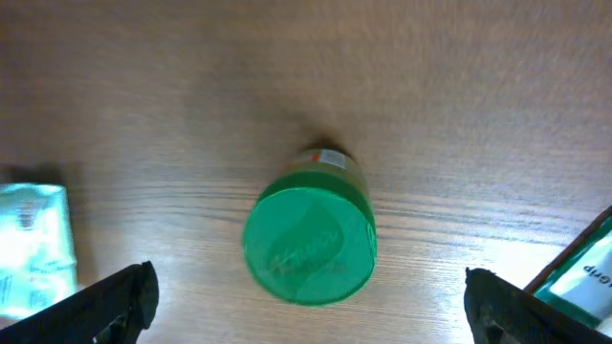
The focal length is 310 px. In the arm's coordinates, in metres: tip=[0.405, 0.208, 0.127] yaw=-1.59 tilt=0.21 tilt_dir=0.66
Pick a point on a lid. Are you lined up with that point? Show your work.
Lid: at (307, 242)
Spot straight below the gripper: (318, 217)
Gap right in the picture ≈ -0.005 m
Gap up in the picture ≈ -0.012 m
Picture right, in the arm's axes = (cos(yaw), sin(yaw)) = (cos(-1.59), sin(-1.59)) = (-0.019, -1.000)
Picture up, in the arm's axes = (-sin(yaw), cos(yaw)) = (1.000, -0.019)
Move = gap right × picture right + gap up × picture up = -0.005 × (-0.019, -1.000) + (-0.012) × (1.000, -0.019) = (-0.012, 0.005) m
New position = tip + move = (0.405, 0.208) + (-0.012, 0.005) = (0.393, 0.213) m
Distance to move = √((-0.012)² + 0.005²) = 0.013 m
Lined up (within 0.02 m)? 0.013 < 0.02, so yes
